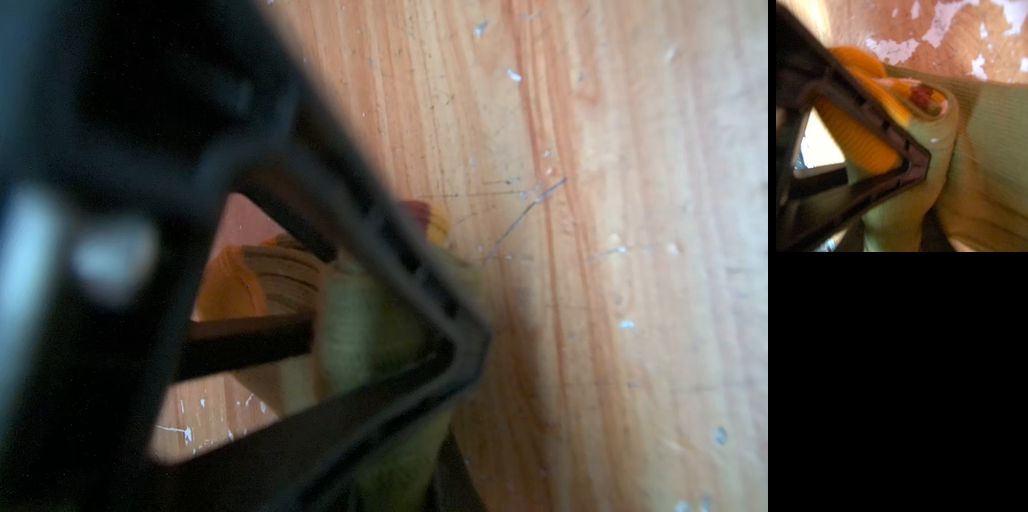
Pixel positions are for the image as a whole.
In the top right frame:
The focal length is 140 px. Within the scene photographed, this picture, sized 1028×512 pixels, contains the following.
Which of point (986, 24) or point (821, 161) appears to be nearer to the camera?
point (986, 24)

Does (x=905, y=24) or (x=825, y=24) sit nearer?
(x=905, y=24)

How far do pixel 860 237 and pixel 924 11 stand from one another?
12.3 cm

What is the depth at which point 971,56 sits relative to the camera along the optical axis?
8.0cm

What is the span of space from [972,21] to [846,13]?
0.285 ft

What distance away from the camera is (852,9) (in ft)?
0.323

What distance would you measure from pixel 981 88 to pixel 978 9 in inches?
1.52

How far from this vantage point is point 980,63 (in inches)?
3.11

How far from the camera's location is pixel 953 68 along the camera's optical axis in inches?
3.30

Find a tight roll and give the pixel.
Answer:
(934,113)

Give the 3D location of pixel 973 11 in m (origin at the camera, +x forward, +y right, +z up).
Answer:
(0.076, 0.038, 0.057)

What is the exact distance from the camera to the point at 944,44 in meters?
0.083

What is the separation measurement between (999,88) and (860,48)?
9.3cm

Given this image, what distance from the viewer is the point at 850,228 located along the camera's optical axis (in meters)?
0.067

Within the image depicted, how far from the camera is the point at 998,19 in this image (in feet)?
0.239

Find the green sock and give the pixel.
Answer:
(1013, 130)

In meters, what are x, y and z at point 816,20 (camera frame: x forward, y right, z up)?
(0.111, -0.072, 0.083)

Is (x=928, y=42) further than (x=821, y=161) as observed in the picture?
No

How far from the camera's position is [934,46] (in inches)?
3.35
